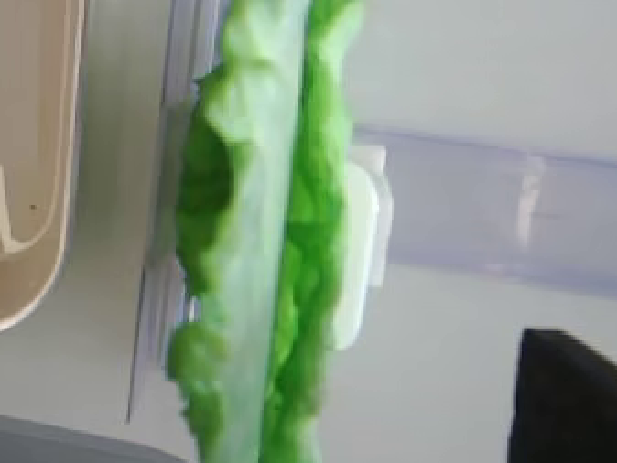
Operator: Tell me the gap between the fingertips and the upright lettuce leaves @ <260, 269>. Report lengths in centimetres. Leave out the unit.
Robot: 2.0
